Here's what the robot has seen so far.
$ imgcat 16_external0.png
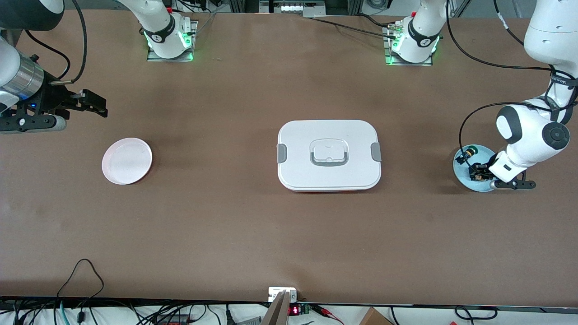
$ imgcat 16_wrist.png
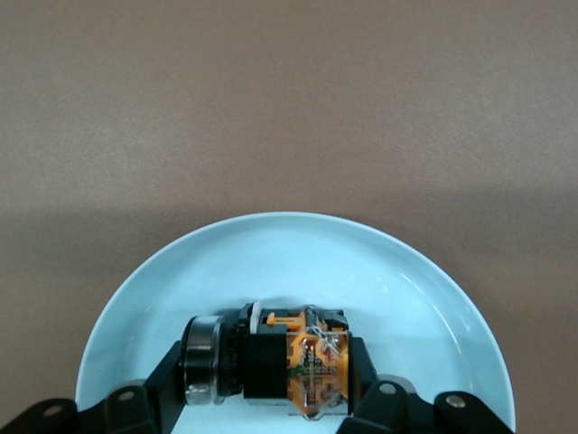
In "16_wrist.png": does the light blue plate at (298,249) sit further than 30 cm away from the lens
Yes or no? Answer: no
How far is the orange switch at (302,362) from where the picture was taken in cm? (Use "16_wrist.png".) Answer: 13.1 cm
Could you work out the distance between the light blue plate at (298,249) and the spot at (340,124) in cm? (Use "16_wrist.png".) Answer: 5.7 cm
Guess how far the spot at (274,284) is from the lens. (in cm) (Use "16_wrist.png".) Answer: 15.7 cm
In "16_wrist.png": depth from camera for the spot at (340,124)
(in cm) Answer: 15.2 cm
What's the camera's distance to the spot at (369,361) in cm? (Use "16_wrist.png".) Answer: 13.2 cm
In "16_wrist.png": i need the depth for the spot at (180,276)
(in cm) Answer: 15.7 cm
